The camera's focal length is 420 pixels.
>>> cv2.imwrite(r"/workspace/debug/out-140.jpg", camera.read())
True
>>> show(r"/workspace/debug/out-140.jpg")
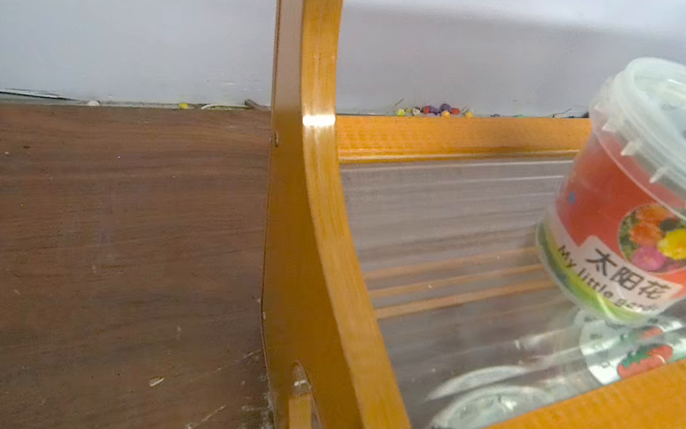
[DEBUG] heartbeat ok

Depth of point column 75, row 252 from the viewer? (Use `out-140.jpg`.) 30 centimeters
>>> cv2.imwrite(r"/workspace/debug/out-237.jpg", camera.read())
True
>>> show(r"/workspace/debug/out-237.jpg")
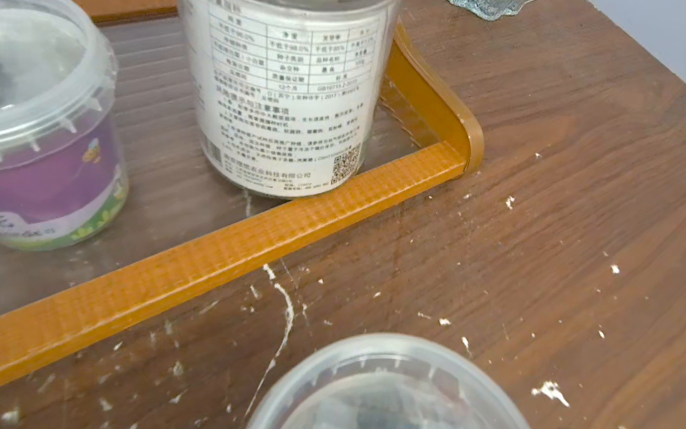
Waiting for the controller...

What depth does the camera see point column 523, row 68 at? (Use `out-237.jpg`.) 33 centimeters
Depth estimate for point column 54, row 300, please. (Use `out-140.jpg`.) 28 centimeters
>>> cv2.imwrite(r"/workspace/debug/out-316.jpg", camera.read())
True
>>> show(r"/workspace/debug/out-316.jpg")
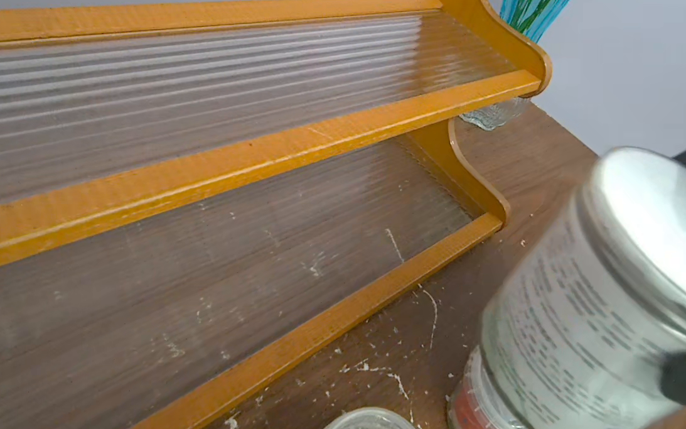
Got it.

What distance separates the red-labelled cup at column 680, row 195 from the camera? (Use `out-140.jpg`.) 10 centimeters
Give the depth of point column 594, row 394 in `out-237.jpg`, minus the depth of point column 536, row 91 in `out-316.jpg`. -16 centimeters
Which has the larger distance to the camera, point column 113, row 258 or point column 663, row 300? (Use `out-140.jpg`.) point column 113, row 258
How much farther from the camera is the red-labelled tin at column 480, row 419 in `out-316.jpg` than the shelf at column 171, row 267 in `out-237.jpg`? 8 centimeters
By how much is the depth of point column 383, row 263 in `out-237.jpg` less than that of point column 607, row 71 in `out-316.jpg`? 41 centimeters
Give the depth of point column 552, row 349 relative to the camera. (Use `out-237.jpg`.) 20 centimeters
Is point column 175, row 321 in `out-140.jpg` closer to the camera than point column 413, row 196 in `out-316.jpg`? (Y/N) Y
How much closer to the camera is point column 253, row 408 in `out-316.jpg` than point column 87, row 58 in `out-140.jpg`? 11 centimeters
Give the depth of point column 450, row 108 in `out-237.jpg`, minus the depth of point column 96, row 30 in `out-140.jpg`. -16 centimeters
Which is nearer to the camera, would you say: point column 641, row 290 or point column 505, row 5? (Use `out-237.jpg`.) point column 641, row 290
